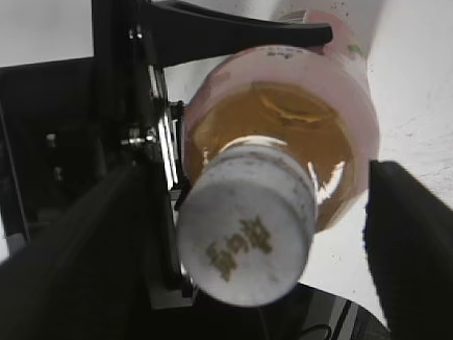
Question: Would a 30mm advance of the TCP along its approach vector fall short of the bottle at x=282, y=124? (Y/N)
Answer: N

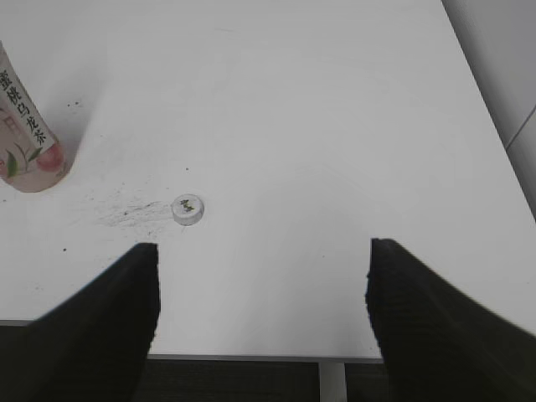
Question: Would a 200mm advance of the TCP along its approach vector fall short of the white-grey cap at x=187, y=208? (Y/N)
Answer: Y

